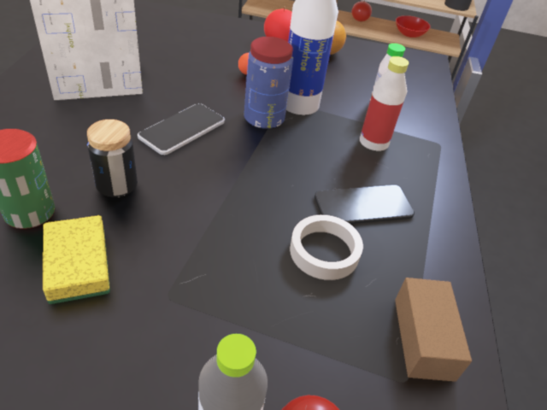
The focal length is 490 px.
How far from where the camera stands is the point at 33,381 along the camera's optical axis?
20.39 inches

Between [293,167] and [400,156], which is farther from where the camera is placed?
[400,156]

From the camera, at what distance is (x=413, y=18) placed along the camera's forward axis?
1.894 meters

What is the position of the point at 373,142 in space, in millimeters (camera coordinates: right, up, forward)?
(175, 110, 859)

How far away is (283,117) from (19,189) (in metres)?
0.451

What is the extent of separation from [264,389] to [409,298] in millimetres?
248

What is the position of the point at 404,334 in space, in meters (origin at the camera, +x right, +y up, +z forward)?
(0.158, -0.156, 0.591)

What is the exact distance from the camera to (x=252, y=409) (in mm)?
400

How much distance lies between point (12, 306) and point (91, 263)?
3.93 inches

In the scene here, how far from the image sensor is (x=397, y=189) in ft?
2.586

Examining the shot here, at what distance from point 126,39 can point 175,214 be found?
13.47 inches

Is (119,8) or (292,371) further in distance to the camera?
(119,8)

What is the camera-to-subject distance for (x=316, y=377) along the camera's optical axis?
21.80 inches

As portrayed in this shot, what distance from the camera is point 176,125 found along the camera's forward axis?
849 millimetres

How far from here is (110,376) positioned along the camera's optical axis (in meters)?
0.530

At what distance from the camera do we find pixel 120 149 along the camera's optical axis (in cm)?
66.8

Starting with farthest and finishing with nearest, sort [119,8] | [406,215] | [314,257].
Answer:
[119,8] → [406,215] → [314,257]

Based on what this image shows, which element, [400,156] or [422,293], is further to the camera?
[400,156]

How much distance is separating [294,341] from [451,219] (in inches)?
13.33

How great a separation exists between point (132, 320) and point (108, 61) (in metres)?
0.491

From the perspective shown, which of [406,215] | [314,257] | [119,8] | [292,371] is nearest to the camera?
[292,371]

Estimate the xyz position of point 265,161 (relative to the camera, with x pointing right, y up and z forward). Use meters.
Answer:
(-0.013, 0.072, 0.816)

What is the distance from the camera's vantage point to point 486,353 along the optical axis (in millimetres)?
599
